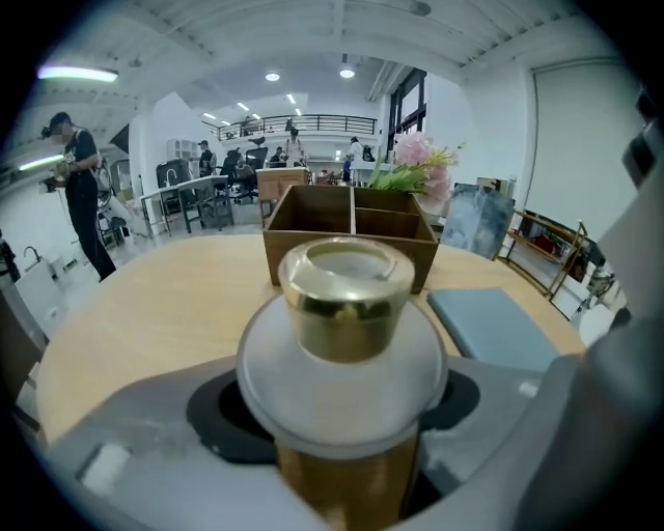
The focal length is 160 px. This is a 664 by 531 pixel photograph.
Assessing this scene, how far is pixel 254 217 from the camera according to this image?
6.950 ft

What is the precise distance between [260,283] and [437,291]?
0.225 m

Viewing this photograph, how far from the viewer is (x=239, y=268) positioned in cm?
21.7

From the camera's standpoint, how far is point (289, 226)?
0.217 m

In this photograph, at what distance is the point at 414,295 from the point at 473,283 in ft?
0.441

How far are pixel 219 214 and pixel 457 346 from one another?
286.5cm

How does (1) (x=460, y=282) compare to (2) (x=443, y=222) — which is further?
(2) (x=443, y=222)

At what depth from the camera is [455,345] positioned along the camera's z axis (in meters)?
0.121

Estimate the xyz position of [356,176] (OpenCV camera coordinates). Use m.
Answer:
(0.375, -1.667, 2.582)

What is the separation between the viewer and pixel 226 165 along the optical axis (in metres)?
2.194

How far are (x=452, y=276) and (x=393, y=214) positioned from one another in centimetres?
15.7

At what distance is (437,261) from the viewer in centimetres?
27.0

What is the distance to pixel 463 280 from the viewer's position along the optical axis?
0.217 metres

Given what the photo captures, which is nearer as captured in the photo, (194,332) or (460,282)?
(194,332)

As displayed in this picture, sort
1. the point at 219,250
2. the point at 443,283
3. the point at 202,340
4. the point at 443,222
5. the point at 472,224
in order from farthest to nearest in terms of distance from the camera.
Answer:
the point at 443,222 → the point at 472,224 → the point at 219,250 → the point at 443,283 → the point at 202,340

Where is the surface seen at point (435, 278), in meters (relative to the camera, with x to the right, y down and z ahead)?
(0.155, 0.015, 0.220)

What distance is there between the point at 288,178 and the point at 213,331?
6.137ft

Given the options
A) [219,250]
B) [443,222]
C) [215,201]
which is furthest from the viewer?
[443,222]

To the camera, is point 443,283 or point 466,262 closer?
point 443,283

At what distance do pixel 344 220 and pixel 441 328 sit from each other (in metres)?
0.191

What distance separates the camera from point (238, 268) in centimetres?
21.7

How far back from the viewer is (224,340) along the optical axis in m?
0.119

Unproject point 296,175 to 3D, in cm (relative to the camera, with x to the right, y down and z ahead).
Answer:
(-44.4, -104.8, 158.3)
